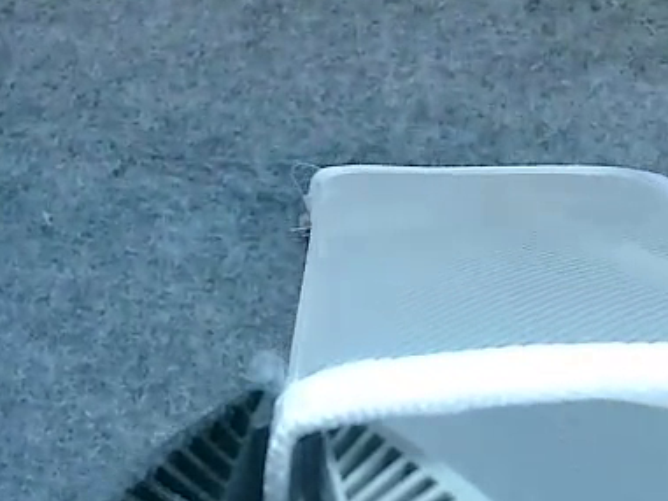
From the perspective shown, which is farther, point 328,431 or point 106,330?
point 106,330

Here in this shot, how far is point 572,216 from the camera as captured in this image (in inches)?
10.99

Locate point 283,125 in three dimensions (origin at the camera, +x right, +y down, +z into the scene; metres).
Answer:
(-0.020, -0.049, 0.309)

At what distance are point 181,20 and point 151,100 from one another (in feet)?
0.123

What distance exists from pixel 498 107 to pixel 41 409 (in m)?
0.203

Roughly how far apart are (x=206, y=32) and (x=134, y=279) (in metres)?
0.106

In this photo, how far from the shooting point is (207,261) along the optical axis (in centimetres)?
29.4

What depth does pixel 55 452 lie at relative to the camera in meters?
0.275

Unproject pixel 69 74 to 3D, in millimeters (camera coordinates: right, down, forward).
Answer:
(-106, -71, 319)

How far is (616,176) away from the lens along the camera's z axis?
29.5 centimetres

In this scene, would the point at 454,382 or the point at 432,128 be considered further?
the point at 432,128

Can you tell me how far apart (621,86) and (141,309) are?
19.9 cm

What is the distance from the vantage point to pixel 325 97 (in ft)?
1.024

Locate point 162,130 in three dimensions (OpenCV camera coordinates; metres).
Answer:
(-0.067, -0.047, 0.310)

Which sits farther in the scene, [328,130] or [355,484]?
[328,130]

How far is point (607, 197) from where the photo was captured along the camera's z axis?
28.5 centimetres

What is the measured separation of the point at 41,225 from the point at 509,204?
0.574ft

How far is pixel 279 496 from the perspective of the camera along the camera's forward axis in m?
0.115

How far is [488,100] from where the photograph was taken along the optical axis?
0.309 meters

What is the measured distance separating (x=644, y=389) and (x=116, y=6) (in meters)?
0.278

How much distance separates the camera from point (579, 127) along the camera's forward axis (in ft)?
0.996
